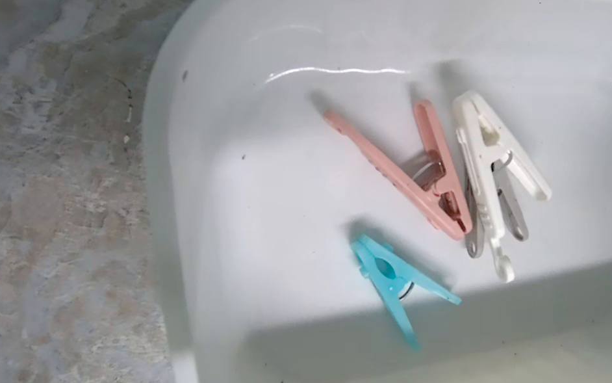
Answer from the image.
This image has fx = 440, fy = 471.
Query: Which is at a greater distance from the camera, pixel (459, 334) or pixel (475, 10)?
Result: Pixel (459, 334)
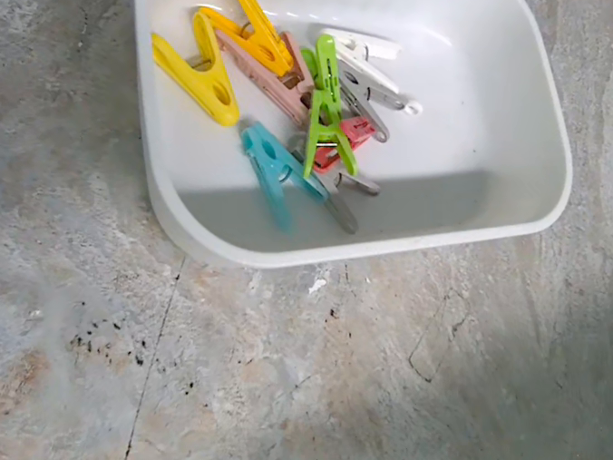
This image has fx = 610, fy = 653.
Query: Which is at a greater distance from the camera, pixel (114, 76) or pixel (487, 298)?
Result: Pixel (487, 298)
